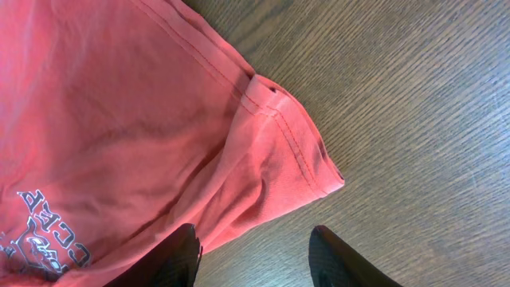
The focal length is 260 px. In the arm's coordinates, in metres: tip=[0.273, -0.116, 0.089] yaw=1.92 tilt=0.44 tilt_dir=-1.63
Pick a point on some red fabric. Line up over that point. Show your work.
Red fabric: at (156, 140)
Going straight down, the gripper lands at: (307, 161)
Gap right in the picture ≈ -0.141 m
Gap up in the picture ≈ -0.001 m
Picture right, in the arm's axes = (cos(yaw), sin(yaw)) = (cos(1.92), sin(1.92)) = (-0.342, 0.940)
Picture up, in the arm's axes = (-sin(yaw), cos(yaw)) = (-0.940, -0.342)
Move = gap right × picture right + gap up × picture up = -0.141 × (-0.342, 0.940) + (-0.001) × (-0.940, -0.342) = (0.049, -0.132) m
New position = tip + move = (0.273, -0.116) + (0.049, -0.132) = (0.322, -0.248) m
Length of the move = √(0.049² + (-0.132)²) = 0.141 m
Lined up to begin with (within 0.02 m)? 0.141 ≥ 0.02, so no
